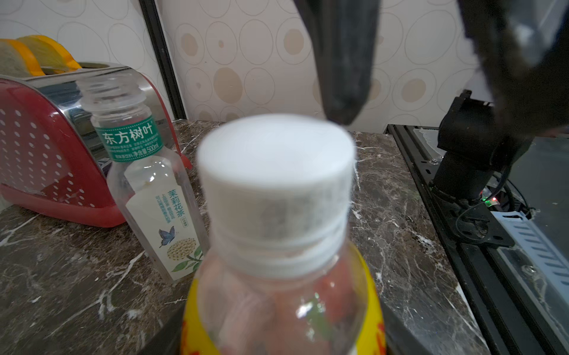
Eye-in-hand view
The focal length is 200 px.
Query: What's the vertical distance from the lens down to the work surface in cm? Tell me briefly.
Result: The lens's height over the work surface is 22.9 cm.
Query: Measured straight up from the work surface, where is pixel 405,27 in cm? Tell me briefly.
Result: Measured up from the work surface, pixel 405,27 is at 23.1 cm.
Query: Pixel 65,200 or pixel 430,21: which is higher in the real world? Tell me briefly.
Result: The one that's higher is pixel 430,21.
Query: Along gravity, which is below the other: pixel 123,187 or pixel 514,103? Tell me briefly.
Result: The one that's lower is pixel 123,187.
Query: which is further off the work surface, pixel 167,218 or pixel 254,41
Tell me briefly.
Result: Of pixel 167,218 and pixel 254,41, pixel 254,41 is higher.
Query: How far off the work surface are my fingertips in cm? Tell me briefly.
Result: The fingertips are 13.4 cm off the work surface.
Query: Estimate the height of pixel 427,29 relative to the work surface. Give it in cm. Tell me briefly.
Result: Measured up from the work surface, pixel 427,29 is at 22.5 cm.
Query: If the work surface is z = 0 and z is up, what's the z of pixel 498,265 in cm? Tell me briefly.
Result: Pixel 498,265 is 0.0 cm above the work surface.
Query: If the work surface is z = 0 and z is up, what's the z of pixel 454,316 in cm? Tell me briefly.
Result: Relative to the work surface, the height of pixel 454,316 is 0.0 cm.
